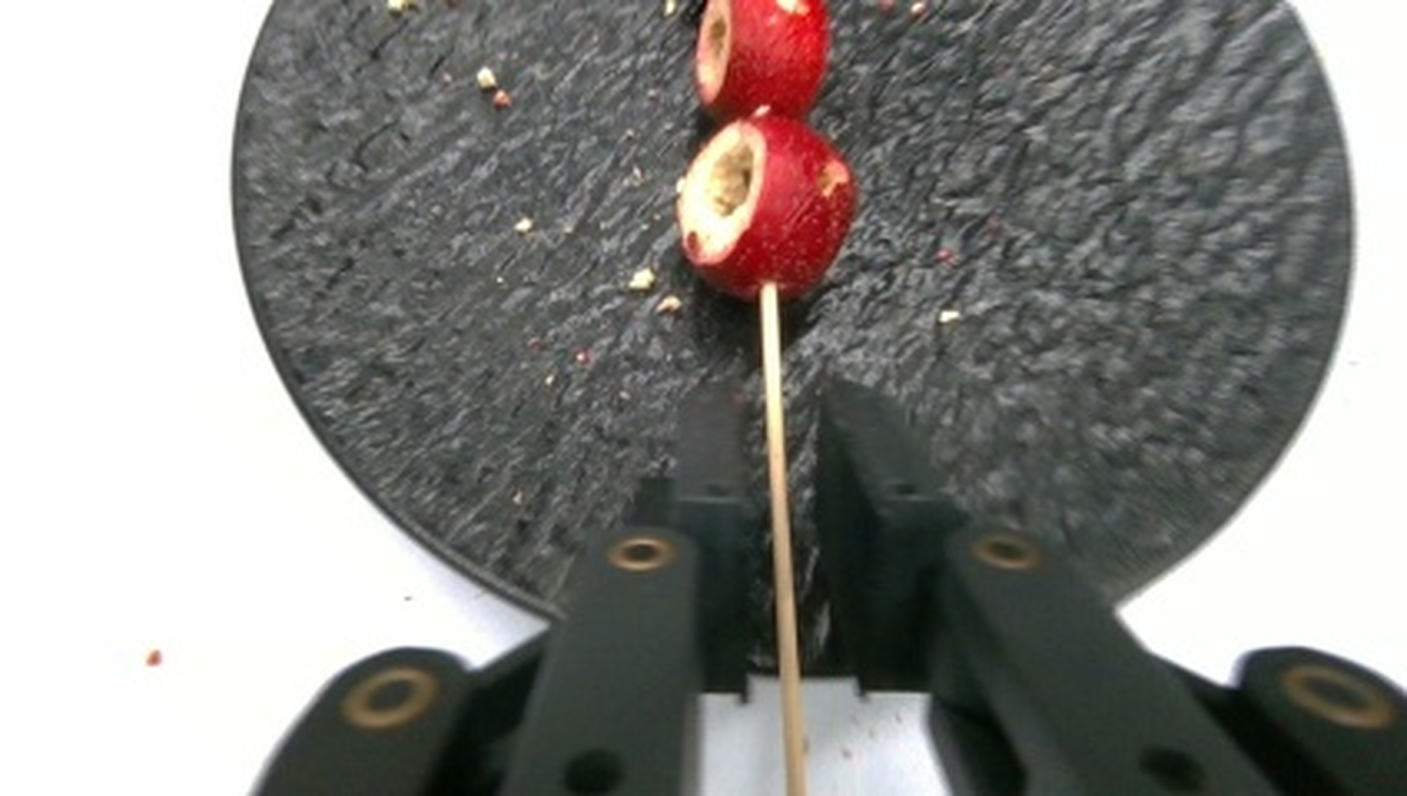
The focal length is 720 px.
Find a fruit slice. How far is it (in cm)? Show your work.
Pixel: (768, 184)
Endpoints: (723, 290), (804, 127)
Size in the image = √((804 - 723)² + (290 - 127)²) = 182 px
Real size ≈ 2.6 cm
Distance = focal length · real size / size in the image = 720 · 2.6 / 182 = 10.3 cm
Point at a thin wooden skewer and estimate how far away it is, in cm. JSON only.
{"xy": [768, 353], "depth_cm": 10.3}
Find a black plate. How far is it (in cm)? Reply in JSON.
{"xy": [1093, 140], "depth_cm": 14.7}
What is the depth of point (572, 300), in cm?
13.4
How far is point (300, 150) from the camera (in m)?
0.133
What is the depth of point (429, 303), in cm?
12.9
